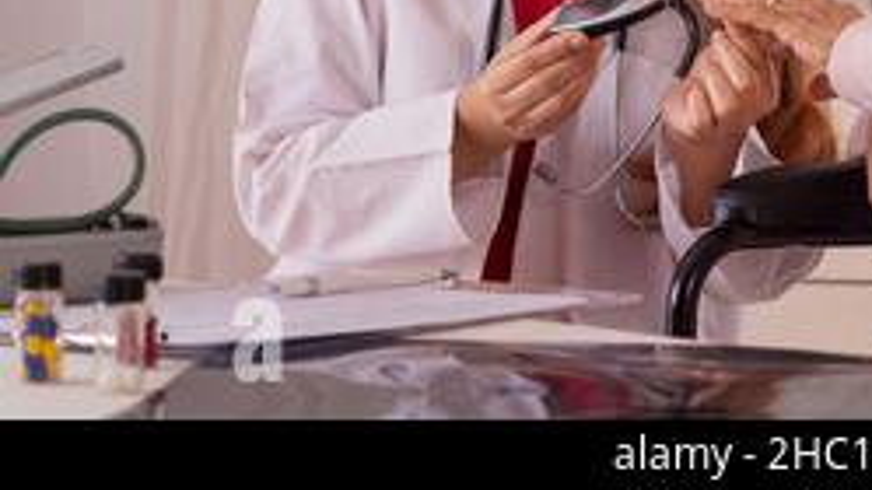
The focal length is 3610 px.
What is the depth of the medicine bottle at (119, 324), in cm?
185.7
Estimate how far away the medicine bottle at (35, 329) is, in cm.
189.5
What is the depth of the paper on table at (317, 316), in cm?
204.5
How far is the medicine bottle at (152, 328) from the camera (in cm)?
192.0
